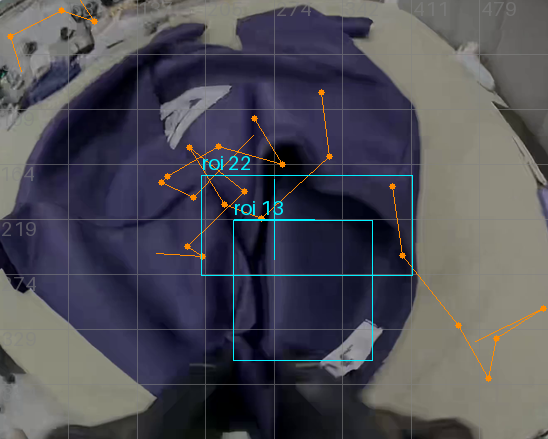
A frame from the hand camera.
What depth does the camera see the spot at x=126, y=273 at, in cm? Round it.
12 cm.
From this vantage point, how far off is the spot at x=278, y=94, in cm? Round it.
18 cm.
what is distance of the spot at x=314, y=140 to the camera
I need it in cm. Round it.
15 cm.
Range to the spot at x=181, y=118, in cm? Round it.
19 cm.
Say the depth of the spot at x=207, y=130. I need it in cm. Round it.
17 cm.
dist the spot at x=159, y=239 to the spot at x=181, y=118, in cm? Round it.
12 cm.
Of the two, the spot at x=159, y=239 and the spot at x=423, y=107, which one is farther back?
The spot at x=423, y=107.
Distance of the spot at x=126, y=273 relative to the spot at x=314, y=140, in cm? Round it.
15 cm.
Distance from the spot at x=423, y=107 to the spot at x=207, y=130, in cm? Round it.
21 cm.
